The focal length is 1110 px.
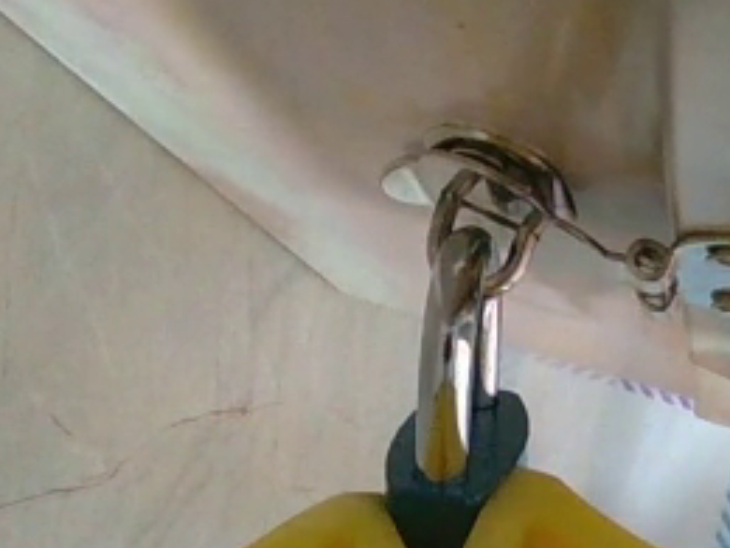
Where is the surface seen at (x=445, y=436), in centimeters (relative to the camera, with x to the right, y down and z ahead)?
(0.6, 1.3, 8.9)

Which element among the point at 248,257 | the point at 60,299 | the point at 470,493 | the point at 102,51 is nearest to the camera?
the point at 470,493

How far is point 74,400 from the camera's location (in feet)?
0.479

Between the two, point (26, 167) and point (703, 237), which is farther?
point (26, 167)

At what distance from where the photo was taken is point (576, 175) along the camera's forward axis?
9.5 cm

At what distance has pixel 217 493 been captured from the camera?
0.636ft

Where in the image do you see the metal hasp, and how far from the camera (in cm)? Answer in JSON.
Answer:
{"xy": [487, 181], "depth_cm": 9.3}

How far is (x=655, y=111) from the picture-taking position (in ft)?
0.249

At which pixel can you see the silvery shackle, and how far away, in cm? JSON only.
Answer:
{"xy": [464, 307], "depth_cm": 9.0}

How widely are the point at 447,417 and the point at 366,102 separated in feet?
0.093

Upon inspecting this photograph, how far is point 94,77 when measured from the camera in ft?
0.406

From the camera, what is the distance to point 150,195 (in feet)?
0.483

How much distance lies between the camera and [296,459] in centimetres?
22.1

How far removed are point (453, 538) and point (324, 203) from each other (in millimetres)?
67

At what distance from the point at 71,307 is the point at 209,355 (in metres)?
0.039

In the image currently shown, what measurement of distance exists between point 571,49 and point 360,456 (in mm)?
194

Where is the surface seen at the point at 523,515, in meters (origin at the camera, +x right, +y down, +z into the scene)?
(0.012, 0.018, 0.086)

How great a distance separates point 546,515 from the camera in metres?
0.086
